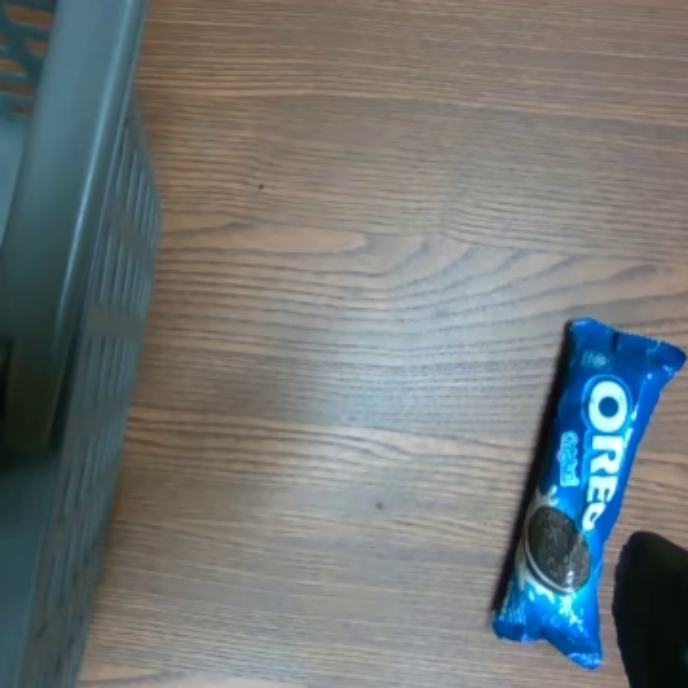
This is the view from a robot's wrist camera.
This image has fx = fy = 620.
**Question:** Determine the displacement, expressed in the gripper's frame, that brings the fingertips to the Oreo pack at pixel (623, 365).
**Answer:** right 7.9 inches / down 3.8 inches / forward 9.8 inches

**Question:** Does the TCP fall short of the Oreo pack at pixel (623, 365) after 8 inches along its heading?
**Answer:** yes

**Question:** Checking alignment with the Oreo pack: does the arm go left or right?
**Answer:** right

